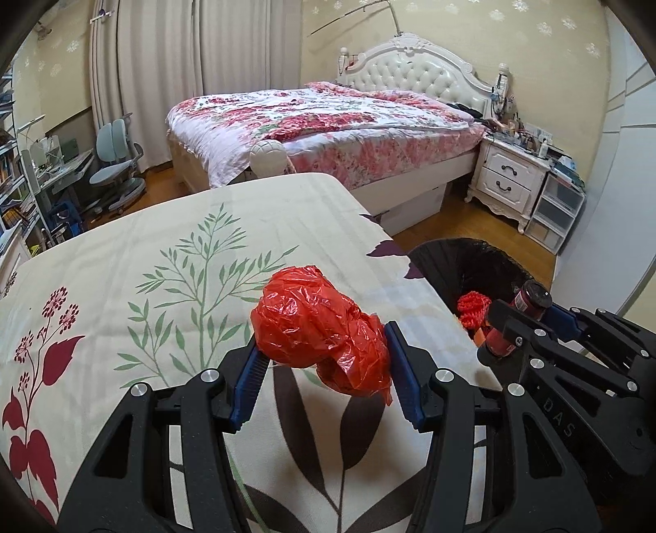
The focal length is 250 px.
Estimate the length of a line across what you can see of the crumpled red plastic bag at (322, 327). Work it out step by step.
Real span ≈ 5.8 cm
Endpoints: (260, 297), (389, 360)
Apparent span = sqrt((389 - 260)^2 + (360 - 297)^2) = 144 px
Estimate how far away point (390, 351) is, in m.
0.10
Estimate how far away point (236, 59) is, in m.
1.98
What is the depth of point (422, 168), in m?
1.08
